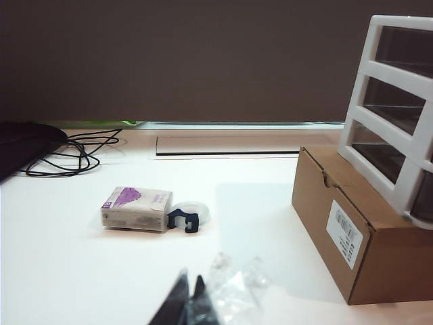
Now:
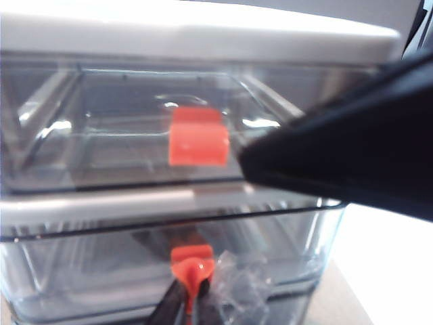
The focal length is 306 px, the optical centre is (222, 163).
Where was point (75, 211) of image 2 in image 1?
out of view
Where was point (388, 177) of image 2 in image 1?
out of view
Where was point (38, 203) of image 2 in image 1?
out of view
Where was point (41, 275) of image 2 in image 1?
out of view
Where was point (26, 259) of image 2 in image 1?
out of view
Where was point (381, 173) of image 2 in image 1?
out of view
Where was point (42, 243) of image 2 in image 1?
out of view
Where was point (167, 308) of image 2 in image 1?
on the gripper
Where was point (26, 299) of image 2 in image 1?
out of view
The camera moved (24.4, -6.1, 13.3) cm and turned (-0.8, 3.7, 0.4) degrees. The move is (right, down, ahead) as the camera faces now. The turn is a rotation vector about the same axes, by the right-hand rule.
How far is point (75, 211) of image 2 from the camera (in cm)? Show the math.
Same point in image 1: out of view, so can't triangulate
Depth by eye ≈ 10.6 cm
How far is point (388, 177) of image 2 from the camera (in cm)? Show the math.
Same point in image 1: out of view, so can't triangulate
Depth by eye ≈ 8.6 cm
